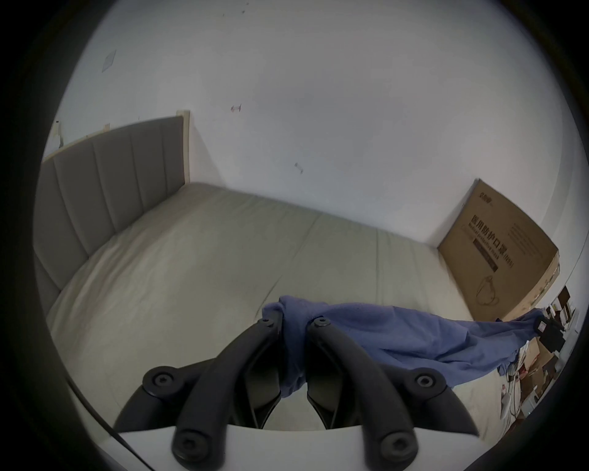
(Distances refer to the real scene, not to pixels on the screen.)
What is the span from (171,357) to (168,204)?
61.0 cm

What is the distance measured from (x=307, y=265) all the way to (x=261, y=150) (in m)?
0.53

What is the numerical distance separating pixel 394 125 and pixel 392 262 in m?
0.58

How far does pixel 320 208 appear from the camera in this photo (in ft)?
2.74

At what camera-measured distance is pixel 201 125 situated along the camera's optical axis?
2.076 feet

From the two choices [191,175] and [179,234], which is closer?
[179,234]

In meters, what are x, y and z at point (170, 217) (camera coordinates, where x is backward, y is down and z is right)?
(-0.548, -0.071, -0.471)

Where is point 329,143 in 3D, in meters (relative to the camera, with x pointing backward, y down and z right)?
(-0.655, -0.387, 0.145)

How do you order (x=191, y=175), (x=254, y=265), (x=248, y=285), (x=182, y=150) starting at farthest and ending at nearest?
(x=191, y=175), (x=182, y=150), (x=254, y=265), (x=248, y=285)

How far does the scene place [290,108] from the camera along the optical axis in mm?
582

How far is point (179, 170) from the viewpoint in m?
0.73

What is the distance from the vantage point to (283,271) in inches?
18.72

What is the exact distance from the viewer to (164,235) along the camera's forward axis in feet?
1.54

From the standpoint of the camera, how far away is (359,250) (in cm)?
63.3

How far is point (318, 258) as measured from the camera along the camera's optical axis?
553 millimetres

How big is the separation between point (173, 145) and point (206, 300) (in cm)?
76.7

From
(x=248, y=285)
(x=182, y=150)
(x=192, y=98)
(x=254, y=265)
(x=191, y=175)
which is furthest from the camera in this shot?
(x=191, y=175)

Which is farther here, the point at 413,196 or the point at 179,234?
the point at 413,196

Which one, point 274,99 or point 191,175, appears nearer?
point 274,99

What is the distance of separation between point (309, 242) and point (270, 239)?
0.14 metres

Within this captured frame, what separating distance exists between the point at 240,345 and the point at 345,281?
1.546 feet

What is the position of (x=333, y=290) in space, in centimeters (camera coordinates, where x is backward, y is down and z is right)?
(-45.8, 15.2, 10.7)

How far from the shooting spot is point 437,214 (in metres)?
0.75
